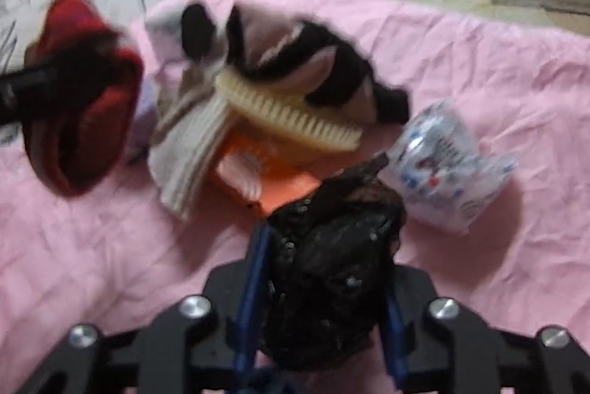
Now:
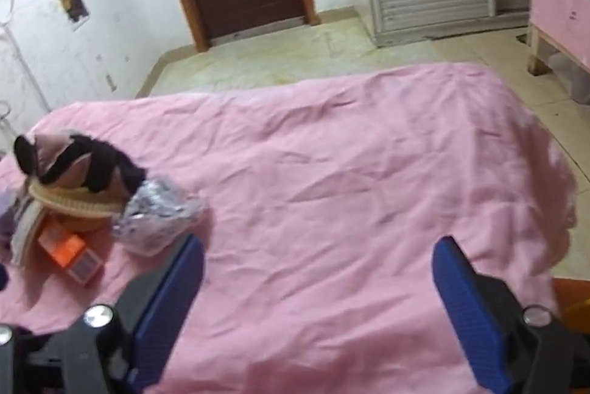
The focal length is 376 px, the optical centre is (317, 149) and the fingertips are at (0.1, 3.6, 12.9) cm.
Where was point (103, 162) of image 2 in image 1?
[349, 67]
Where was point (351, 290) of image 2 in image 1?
out of view
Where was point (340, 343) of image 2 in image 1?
out of view
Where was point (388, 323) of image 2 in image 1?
out of view
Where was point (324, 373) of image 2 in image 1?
out of view
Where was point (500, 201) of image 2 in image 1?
out of view
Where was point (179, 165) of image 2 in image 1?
[431, 94]
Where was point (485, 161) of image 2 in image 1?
out of view
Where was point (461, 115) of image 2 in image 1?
out of view
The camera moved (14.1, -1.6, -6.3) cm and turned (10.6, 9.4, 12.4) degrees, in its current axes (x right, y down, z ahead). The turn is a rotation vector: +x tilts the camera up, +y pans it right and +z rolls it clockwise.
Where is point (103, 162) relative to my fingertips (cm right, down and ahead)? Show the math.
Same point in image 1: (349, 67)
Lens distortion: too large to triangulate
Depth ≈ 24.9 cm
Right of the camera ≈ -16.1 cm
Down from the camera ≈ 1.0 cm
From the fingertips = (right, down, depth) - fingertips = (-16.1, 1.0, 24.9) - (0.1, 3.6, 12.9) = (-16.2, -2.6, 12.0) cm
Between the fingers? no
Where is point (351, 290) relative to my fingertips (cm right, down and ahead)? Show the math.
Same point in image 1: out of view, so can't triangulate
Depth ≈ 17.8 cm
Right of the camera ≈ 1.7 cm
Down from the camera ≈ 7.0 cm
From the fingertips = (right, down, depth) - fingertips = (1.7, 7.0, 17.8) - (0.1, 3.6, 12.9) = (1.6, 3.4, 4.9) cm
Between the fingers? no
